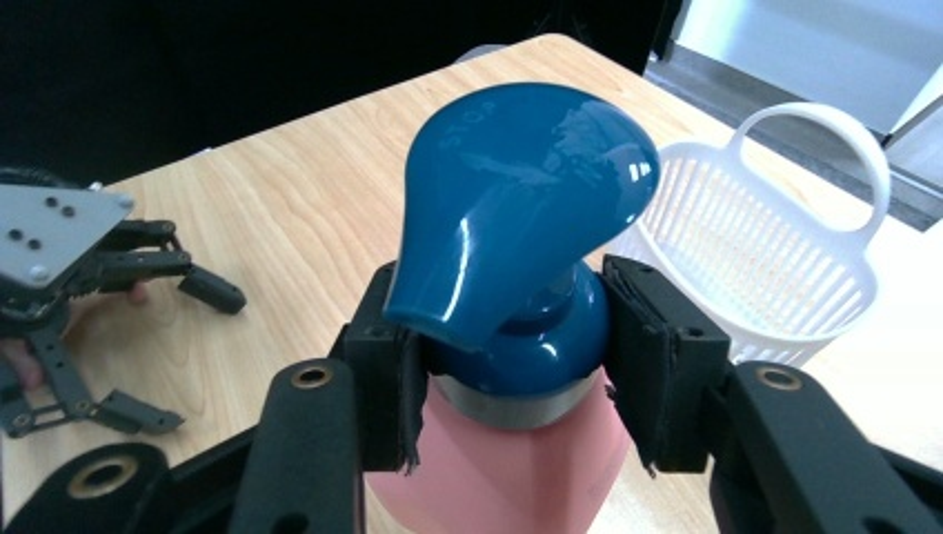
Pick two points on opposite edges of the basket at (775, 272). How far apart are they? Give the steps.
Real size ~ 12.9 cm
Opposite edges: (685, 143), (868, 306)
Apparent size = sqrt((868 - 685)**2 + (306 - 143)**2) = 245 px
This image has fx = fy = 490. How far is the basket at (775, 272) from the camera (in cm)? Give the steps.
Distance from the camera = focal length * real size / apparent size = 490 * 12.9 / 245 = 25.8 cm
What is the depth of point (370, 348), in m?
0.072
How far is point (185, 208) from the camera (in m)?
0.401
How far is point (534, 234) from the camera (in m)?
0.060
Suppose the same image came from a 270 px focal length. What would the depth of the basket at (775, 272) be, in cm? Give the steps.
Distance from the camera = focal length * real size / apparent size = 270 * 12.9 / 245 = 14.2 cm
